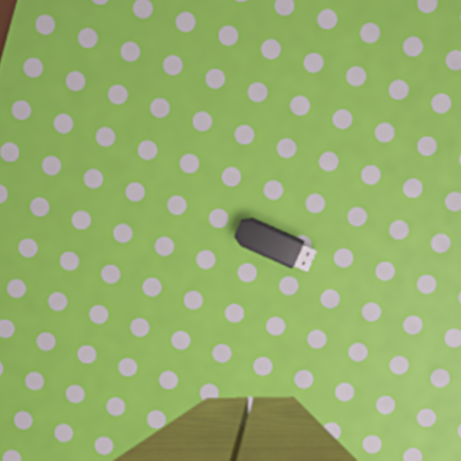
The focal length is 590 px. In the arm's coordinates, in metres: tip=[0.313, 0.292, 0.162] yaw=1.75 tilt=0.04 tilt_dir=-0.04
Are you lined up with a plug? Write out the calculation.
Plug: pixel (274, 244)
Spot straight below the gripper: (285, 229)
Error right in the picture ≈ -0.007 m
Error up in the picture ≈ -0.008 m
Picture right, in the arm's axes = (cos(yaw), sin(yaw)) = (cos(1.75), sin(1.75)) = (-0.178, 0.984)
Picture up, in the arm's axes = (-sin(yaw), cos(yaw)) = (-0.984, -0.178)
Move = error right * picture right + error up * picture up = -0.007 * (-0.178, 0.984) + (-0.008) * (-0.984, -0.178) = (0.009, -0.005) m
New position = tip + move = (0.313, 0.292) + (0.009, -0.005) = (0.322, 0.287) m
Length of the move = sqrt(0.009^2 + (-0.005)^2) = 0.010 m
Lined up (within 0.02 m)? 0.010 < 0.02, so yes
